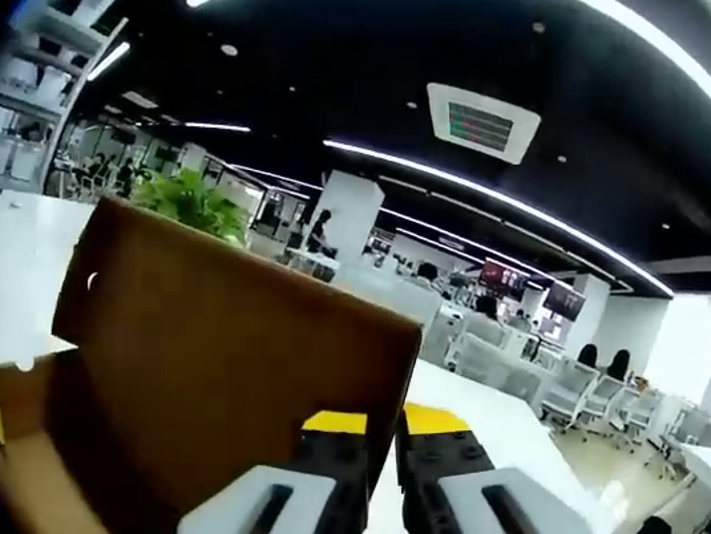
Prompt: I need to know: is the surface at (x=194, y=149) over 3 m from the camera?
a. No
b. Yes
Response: b.

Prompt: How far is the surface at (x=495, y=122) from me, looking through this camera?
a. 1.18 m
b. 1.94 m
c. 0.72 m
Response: b.

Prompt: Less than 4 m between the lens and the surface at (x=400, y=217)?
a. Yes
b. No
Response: b.

